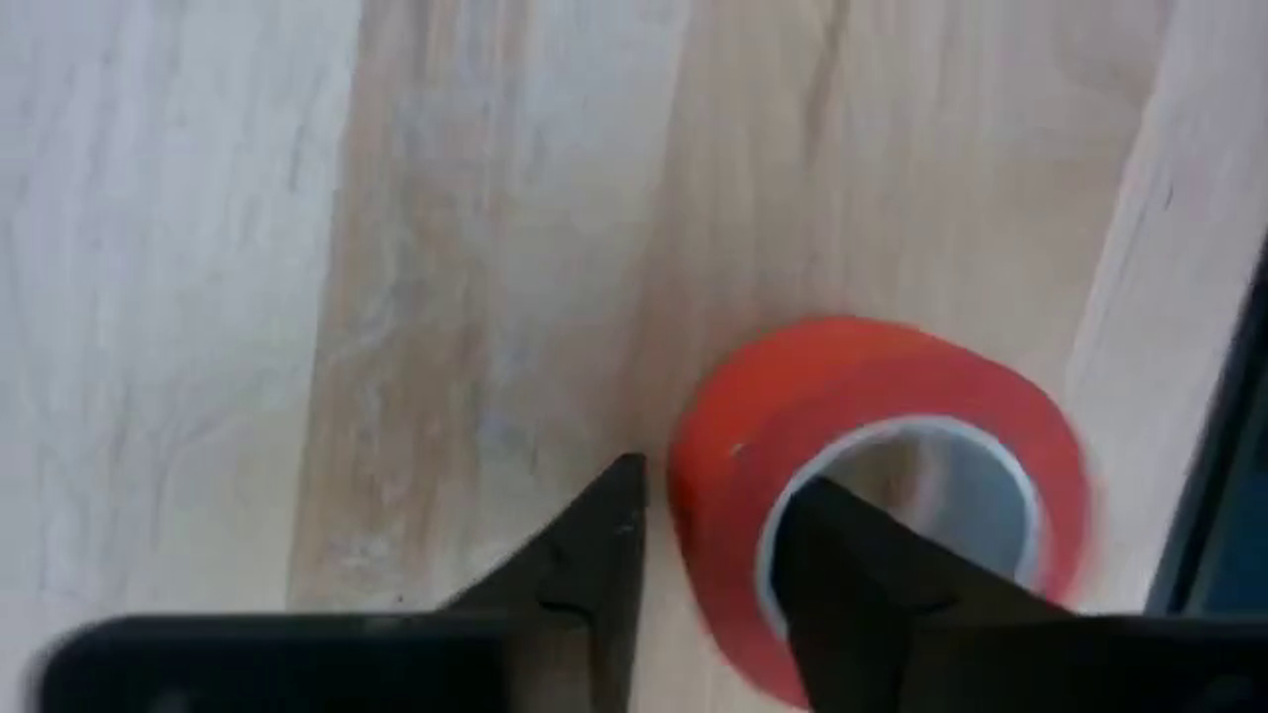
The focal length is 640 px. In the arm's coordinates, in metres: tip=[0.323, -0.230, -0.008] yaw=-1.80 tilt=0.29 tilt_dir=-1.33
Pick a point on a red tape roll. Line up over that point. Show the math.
Red tape roll: at (843, 375)
Where the gripper would land: (698, 475)
Error right in the picture: about 0.009 m
Error up in the picture: about 0.024 m
Picture right, in the arm's axes = (cos(yaw), sin(yaw)) = (cos(-1.80), sin(-1.80)) = (-0.227, -0.974)
Picture up, in the arm's axes = (-sin(yaw), cos(yaw)) = (0.974, -0.227)
Move = error right * picture right + error up * picture up = 0.009 * (-0.227, -0.974) + 0.024 * (0.974, -0.227) = (0.021, -0.014) m
Target = tip + move = (0.323, -0.230) + (0.021, -0.014) = (0.344, -0.244) m
Distance to move = sqrt(0.021^2 + (-0.014)^2) = 0.025 m
Lined up to begin with (within 0.02 m)? 0.025 >= 0.02, so no
